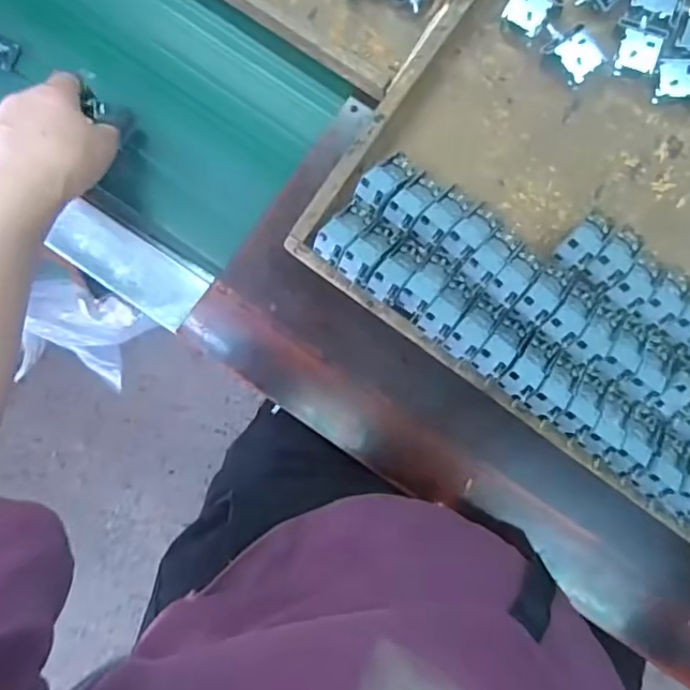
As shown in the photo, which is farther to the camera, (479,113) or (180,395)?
(180,395)

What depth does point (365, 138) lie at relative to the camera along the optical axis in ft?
1.510

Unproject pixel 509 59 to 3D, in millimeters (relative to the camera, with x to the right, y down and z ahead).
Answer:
(136, -236, 454)

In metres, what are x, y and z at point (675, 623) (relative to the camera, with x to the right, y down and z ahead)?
(0.273, 0.223, 0.491)

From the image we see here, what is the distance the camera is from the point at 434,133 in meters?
0.471

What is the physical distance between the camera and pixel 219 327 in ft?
1.716

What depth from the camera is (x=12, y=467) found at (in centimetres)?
124.1

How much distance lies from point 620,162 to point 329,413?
0.315 meters

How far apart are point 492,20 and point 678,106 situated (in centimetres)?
16.6

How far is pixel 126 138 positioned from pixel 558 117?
1.199 ft

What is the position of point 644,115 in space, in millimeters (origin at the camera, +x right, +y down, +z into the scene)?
(243, -186, 437)

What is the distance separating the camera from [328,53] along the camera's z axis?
0.476m

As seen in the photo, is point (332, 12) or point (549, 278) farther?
point (332, 12)

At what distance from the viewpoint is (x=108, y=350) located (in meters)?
1.019

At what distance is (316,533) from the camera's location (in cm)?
41.7

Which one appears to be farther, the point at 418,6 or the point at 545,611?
the point at 418,6

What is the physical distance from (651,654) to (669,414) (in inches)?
8.56

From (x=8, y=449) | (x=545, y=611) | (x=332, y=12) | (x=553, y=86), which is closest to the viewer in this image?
(x=545, y=611)

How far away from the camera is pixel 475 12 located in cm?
45.7

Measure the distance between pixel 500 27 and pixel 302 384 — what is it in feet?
1.107

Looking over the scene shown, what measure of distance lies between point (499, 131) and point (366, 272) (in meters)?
0.163

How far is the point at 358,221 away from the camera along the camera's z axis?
0.460 m

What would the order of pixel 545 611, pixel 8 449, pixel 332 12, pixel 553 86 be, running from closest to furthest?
pixel 545 611 → pixel 553 86 → pixel 332 12 → pixel 8 449
